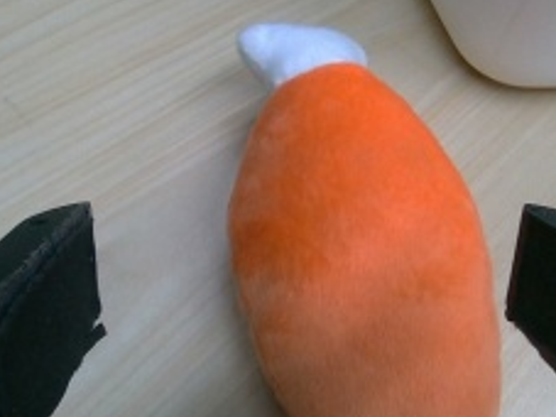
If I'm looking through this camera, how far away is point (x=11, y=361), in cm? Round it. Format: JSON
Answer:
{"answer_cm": 7}
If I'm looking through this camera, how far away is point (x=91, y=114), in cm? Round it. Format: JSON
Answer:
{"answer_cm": 21}
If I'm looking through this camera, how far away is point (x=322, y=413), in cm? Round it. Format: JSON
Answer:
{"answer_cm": 13}
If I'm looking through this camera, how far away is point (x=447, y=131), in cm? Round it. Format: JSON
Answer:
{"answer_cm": 23}
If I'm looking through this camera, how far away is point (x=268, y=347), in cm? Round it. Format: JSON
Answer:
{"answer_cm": 14}
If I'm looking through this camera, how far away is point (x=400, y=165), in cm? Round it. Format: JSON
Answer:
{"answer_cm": 15}
